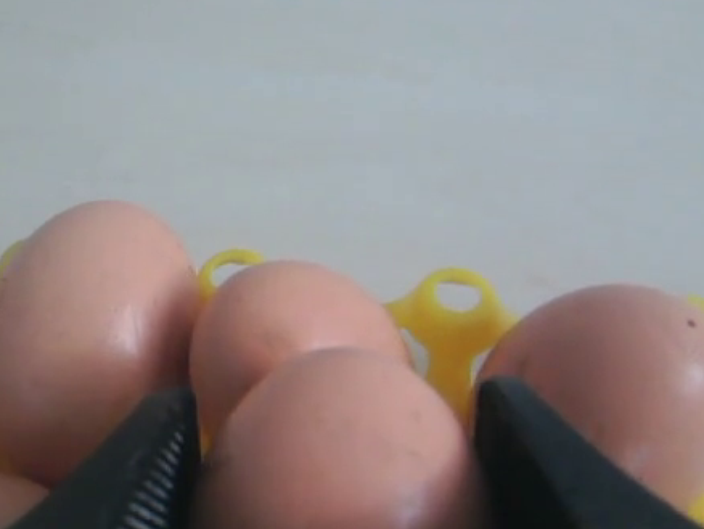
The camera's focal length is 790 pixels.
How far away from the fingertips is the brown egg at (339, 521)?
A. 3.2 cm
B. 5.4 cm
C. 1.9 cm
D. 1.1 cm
A
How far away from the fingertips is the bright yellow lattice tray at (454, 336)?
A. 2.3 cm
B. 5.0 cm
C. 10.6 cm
B
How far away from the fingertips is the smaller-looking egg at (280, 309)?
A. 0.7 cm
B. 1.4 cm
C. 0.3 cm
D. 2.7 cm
D
